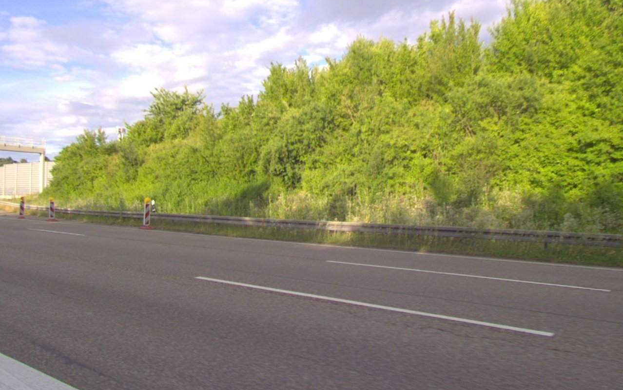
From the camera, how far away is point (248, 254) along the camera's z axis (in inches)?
507

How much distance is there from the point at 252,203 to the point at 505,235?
1551 cm

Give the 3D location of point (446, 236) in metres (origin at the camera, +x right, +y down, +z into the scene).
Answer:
(4.15, 1.24, 15.08)

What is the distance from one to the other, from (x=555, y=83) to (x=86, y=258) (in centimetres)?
2070

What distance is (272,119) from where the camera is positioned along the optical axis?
30510 mm

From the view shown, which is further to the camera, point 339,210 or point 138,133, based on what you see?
point 138,133

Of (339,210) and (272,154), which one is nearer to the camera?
(339,210)

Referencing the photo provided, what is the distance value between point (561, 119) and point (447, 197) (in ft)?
19.2

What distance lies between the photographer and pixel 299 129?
27391mm

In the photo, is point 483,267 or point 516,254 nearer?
point 483,267

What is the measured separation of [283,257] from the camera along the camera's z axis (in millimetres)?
12035

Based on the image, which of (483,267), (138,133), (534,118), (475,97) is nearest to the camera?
(483,267)

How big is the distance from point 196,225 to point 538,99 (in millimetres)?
16291

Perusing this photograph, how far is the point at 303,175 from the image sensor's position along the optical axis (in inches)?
1000

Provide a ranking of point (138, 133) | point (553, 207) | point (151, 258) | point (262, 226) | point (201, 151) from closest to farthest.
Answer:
point (151, 258) < point (553, 207) < point (262, 226) < point (201, 151) < point (138, 133)

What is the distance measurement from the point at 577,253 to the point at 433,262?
3892mm

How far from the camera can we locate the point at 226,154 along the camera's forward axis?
29.1 m

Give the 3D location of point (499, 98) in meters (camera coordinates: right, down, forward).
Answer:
(8.29, -4.13, 21.51)

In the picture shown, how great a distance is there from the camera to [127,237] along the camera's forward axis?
1837cm

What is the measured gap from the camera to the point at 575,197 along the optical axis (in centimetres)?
1745

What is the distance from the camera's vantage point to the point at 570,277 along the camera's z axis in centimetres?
929

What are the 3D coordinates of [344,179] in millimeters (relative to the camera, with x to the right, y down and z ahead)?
(1586, -711, 23303)

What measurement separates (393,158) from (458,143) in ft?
10.1
